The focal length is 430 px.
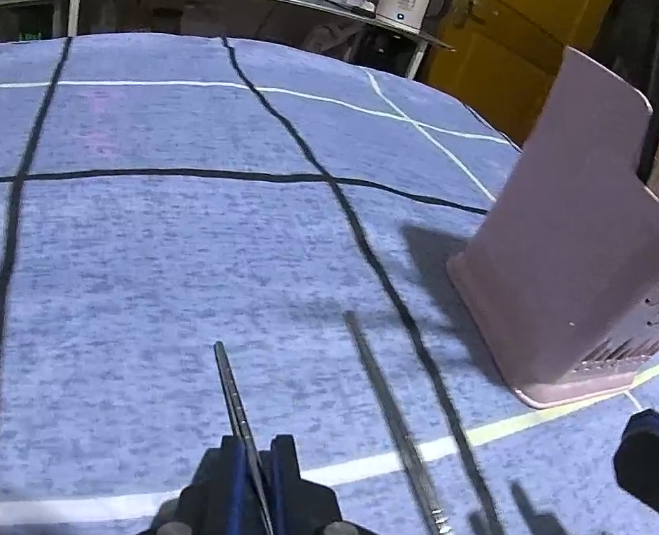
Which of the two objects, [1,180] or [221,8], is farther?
[221,8]

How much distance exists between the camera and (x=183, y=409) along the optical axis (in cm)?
12.1

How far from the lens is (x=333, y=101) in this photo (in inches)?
14.81

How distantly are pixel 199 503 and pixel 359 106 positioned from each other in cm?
37.8

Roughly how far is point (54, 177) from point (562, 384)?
26.6cm

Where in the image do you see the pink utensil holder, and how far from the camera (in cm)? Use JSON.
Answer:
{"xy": [574, 250], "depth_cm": 16.0}

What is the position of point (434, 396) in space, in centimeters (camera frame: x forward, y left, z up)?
(16.0, -4.2, -4.8)

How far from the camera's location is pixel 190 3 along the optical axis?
1163 millimetres

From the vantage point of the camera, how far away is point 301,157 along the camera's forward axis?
25.8 centimetres

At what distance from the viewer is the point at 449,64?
138.7cm

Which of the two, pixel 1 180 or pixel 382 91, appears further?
pixel 382 91

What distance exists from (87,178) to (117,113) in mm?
84

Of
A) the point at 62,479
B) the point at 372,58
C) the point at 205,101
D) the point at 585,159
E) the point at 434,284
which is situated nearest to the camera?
the point at 62,479

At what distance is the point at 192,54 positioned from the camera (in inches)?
14.44

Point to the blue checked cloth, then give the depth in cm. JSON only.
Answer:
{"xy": [119, 277], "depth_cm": 14.8}

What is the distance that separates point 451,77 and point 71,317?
158.6 centimetres

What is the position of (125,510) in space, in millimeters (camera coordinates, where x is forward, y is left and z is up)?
(92, 53, -64)

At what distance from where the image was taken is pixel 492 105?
1.601 m

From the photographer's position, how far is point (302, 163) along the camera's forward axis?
0.252 m
